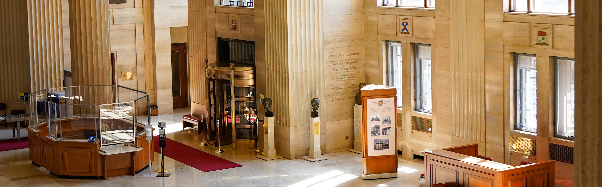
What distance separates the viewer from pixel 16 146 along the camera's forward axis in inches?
599

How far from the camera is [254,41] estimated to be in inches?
578

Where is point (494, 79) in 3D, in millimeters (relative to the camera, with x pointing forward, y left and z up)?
(11320, -3547, 253)

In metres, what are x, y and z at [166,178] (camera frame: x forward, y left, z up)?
(12.05, 2.63, -1.67)

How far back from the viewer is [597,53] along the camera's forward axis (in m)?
3.43

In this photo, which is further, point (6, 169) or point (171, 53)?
point (171, 53)

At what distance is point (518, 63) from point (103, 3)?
8415mm

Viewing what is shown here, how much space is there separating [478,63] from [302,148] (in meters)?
4.39

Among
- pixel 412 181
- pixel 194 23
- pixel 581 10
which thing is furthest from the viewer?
pixel 194 23

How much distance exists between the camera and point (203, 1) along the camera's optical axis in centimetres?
1666

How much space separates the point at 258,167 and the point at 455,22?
4.97 metres

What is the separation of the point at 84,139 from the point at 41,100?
15.1 ft

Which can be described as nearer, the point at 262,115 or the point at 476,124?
the point at 476,124

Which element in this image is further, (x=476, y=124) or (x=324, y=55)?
(x=324, y=55)

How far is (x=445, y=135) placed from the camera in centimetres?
1258

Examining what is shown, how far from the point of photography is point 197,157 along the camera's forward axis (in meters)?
13.9

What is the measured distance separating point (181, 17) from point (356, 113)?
8.19 meters

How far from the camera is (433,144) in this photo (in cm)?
1296

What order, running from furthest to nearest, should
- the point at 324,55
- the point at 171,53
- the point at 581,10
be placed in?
the point at 171,53 → the point at 324,55 → the point at 581,10

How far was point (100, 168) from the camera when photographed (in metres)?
12.0

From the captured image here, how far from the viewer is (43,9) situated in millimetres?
16766

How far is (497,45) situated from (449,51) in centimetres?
124

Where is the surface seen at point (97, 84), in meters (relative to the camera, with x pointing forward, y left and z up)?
(13.34, 4.39, 0.20)
